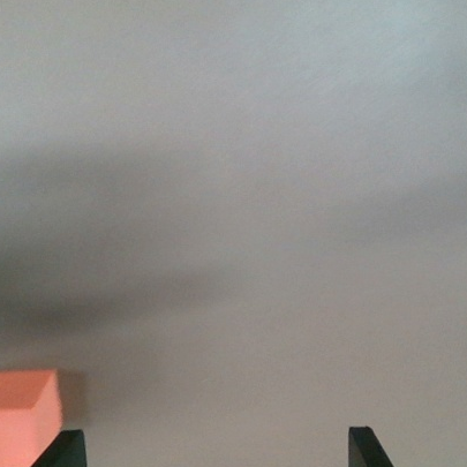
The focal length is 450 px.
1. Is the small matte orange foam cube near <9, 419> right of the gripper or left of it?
left
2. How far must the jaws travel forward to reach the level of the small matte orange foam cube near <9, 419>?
18.9 centimeters
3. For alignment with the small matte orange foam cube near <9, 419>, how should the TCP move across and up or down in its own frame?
18.1 centimeters to the left and 8.3 centimeters down
